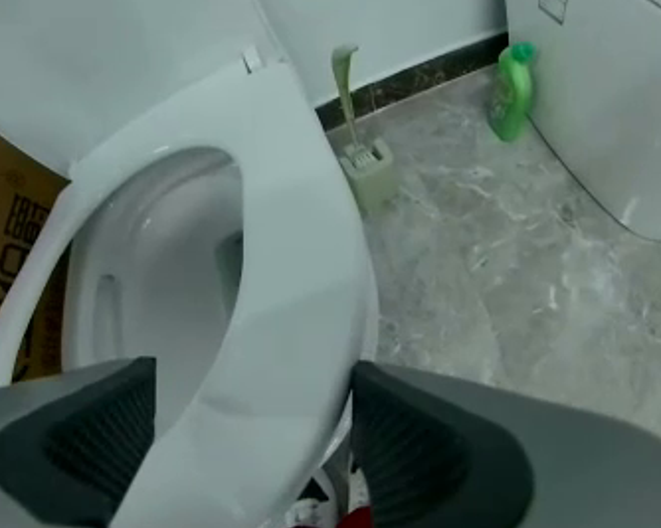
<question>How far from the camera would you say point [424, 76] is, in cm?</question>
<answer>67.1 centimetres.</answer>
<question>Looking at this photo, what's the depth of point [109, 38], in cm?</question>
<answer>18.7 centimetres.</answer>
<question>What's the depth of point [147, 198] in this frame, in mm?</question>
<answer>347 millimetres.</answer>
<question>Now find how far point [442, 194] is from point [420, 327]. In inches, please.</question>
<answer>10.7 inches.</answer>
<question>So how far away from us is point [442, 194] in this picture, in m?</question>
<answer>0.632 metres.</answer>
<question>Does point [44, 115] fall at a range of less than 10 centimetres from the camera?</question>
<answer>No.</answer>
